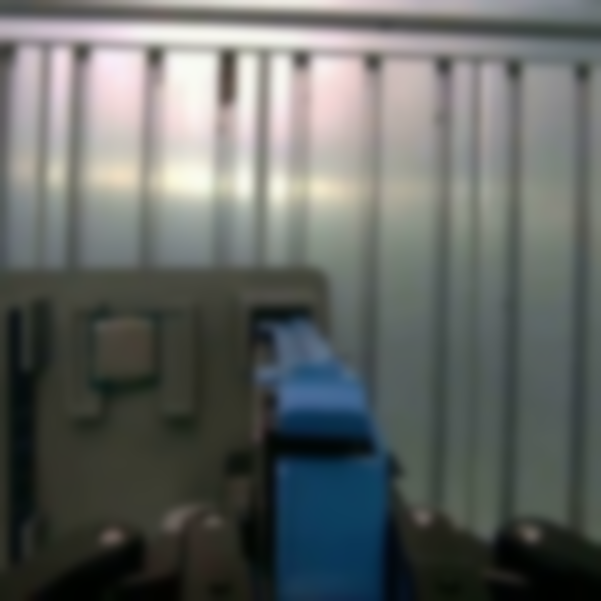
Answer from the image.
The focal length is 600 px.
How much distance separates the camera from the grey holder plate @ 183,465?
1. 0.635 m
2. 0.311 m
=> 2.
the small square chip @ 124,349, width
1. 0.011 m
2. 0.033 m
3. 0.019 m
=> 2.
